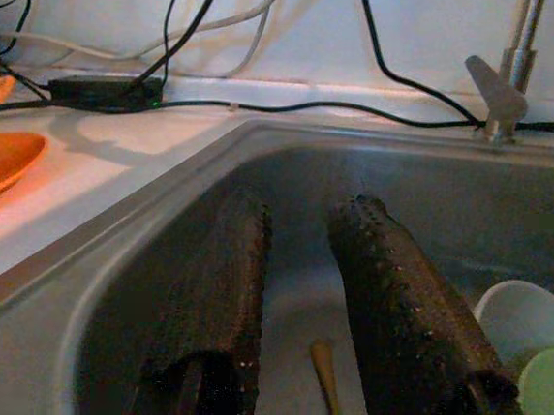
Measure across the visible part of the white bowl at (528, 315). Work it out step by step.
Actual size: about 5.5 cm
Edges: (522, 280), (536, 352)
Apparent size = sqrt((536 - 522)^2 + (352 - 280)^2) = 73 px
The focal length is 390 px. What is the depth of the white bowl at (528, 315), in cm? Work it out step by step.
Distance from the camera = focal length * actual size / apparent size = 390 * 5.5 / 73 = 29.4 cm
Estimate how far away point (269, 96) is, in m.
0.505
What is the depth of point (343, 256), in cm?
8.7
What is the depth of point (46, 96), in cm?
55.0
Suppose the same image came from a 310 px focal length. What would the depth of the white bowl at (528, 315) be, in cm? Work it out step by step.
Distance from the camera = focal length * actual size / apparent size = 310 * 5.5 / 73 = 23.4 cm
